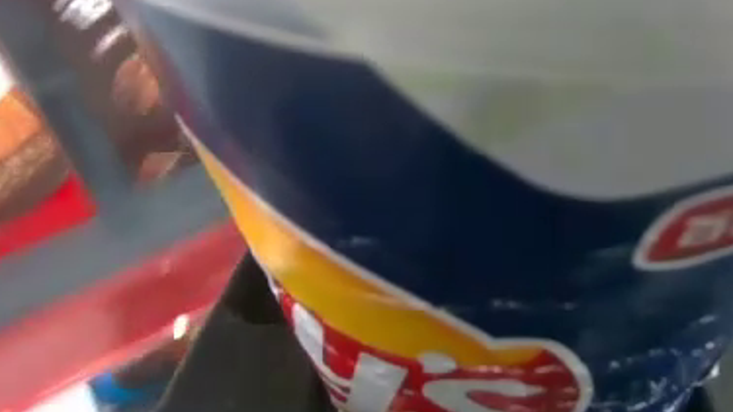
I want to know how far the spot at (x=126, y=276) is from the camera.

Approximately 29.6 cm.

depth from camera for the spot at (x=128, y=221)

Approximately 30.4 cm.

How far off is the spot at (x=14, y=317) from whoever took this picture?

Approximately 28.3 cm.

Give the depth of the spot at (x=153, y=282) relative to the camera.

Approximately 30.0 cm.

